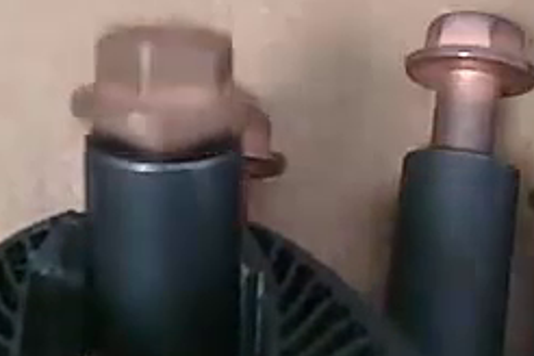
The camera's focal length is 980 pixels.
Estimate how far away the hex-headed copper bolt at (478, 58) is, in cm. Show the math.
Actual size ≈ 2.2 cm
Edges: (432, 129), (505, 18)
Size in the image = sqrt((505 - 432)^2 + (129 - 18)^2) = 133 px
Depth = focal length * actual size / size in the image = 980 * 2.2 / 133 = 16.2 cm
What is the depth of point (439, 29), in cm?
16.5
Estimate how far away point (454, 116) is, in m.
0.158
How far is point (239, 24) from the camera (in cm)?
17.7
